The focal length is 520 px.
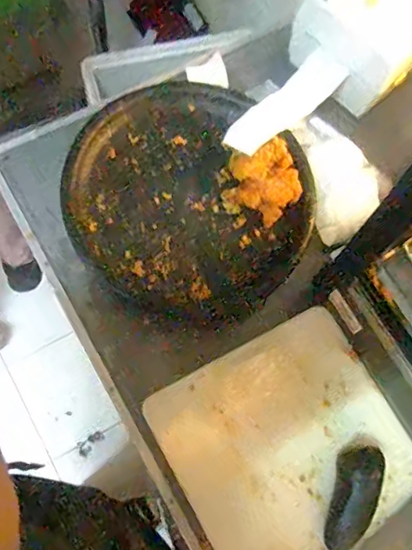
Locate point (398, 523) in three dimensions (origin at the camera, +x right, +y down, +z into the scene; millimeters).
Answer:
(247, 321, 653)

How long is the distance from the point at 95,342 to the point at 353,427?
14.40 inches

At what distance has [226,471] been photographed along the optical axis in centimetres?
65.2

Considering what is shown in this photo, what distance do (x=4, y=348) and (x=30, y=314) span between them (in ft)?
0.393

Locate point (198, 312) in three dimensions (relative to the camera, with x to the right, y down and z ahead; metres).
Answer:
(-0.010, 0.053, 0.706)

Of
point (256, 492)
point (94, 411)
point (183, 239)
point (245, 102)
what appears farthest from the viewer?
point (94, 411)

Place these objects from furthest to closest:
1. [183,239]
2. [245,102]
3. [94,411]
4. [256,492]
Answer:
1. [94,411]
2. [245,102]
3. [183,239]
4. [256,492]

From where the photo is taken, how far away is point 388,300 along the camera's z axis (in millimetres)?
663

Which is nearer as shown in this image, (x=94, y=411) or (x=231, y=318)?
(x=231, y=318)

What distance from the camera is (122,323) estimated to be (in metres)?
0.701

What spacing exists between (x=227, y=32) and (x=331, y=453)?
45.37 inches

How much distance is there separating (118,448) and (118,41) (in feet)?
4.167

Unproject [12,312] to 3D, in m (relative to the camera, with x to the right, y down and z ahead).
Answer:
(-0.560, 0.111, 1.472)

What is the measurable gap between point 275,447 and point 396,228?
312 mm

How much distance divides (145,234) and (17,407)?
919mm

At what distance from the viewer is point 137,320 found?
70.2cm

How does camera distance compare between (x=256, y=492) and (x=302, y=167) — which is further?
(x=302, y=167)

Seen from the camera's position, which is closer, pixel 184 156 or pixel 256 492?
pixel 256 492

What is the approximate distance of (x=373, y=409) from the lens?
0.707 metres

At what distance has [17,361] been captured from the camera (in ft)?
4.714

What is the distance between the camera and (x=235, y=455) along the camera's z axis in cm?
65.6

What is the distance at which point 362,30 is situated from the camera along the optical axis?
75.5 centimetres

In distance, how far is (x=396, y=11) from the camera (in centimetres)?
73.4
